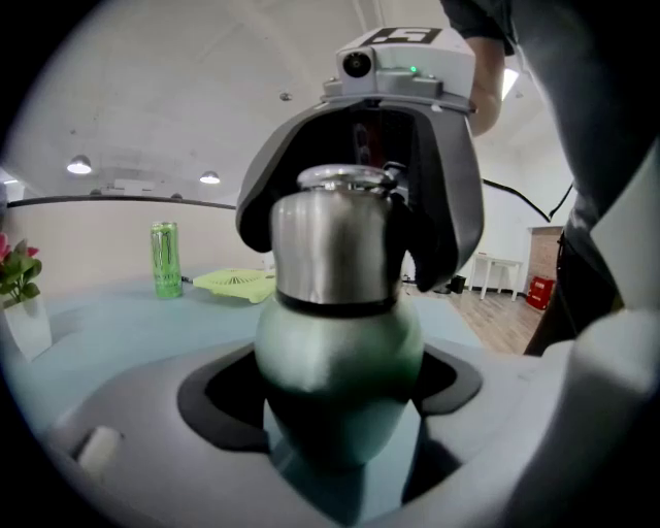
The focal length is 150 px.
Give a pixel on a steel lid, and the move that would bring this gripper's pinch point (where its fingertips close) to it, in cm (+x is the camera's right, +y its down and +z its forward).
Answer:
[332,242], offset (-0.7, -6.2, -4.4)

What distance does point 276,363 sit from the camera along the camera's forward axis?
0.074m

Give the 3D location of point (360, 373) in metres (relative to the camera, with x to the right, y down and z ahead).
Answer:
(0.015, 0.055, 0.066)

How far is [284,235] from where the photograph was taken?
0.239 ft

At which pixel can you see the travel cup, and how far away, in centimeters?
(335, 341), 6.7 centimeters

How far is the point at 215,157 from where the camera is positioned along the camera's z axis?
3.445 m

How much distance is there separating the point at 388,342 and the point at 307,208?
0.075m

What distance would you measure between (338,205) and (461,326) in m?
0.271

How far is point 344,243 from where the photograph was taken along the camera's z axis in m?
0.066

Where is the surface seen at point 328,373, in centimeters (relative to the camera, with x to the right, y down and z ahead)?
(-0.1, 5.5, 6.6)

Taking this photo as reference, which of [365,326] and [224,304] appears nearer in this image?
[365,326]

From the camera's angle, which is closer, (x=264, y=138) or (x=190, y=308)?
(x=190, y=308)

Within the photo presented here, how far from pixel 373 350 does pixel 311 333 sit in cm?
3.1

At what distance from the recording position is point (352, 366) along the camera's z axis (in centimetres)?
6.6

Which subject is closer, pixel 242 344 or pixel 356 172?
pixel 356 172

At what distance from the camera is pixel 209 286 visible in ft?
0.778

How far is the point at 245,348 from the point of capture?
8.8 centimetres

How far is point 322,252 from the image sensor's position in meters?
0.068

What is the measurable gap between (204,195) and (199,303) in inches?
253.99
